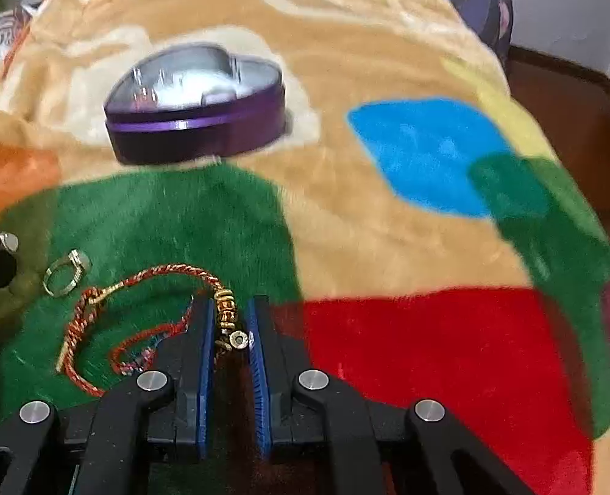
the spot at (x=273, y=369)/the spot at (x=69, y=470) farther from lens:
The spot at (x=273, y=369)
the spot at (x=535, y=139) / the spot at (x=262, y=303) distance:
235mm
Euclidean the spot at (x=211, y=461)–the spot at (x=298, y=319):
59mm
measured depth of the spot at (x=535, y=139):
230mm
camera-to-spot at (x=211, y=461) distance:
106mm
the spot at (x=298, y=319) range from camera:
136mm
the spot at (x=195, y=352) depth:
88mm
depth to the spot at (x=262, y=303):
116mm
